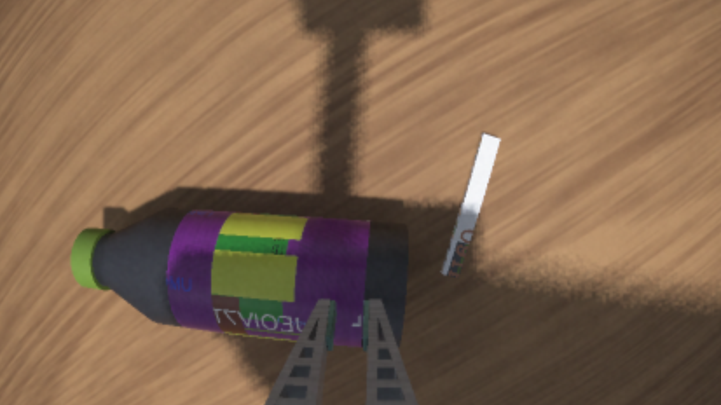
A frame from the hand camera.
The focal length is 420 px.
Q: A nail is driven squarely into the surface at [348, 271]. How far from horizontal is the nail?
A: 61°
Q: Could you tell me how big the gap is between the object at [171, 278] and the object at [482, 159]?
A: 2.0 centimetres
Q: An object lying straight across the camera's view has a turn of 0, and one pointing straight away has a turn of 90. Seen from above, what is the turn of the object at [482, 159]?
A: 76°
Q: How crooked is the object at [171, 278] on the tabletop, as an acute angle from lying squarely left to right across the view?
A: 4°
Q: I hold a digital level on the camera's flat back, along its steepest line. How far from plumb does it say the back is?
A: 81°
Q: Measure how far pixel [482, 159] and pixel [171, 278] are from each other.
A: 14.2 centimetres
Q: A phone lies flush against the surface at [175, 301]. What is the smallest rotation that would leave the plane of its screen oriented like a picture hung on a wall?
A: 78°
